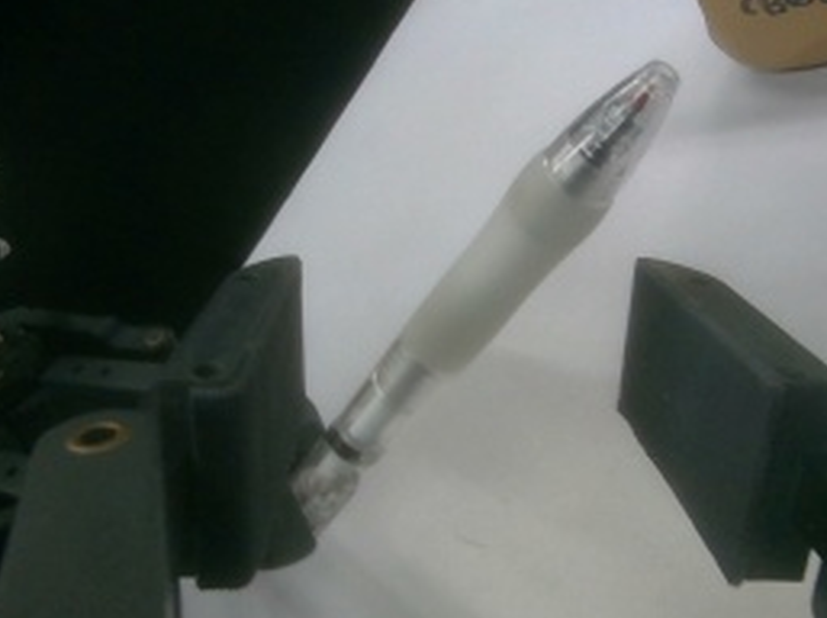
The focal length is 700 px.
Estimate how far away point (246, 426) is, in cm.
7.2
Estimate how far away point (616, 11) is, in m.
0.322
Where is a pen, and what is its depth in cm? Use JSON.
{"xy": [551, 210], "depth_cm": 8.4}
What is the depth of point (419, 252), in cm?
33.1
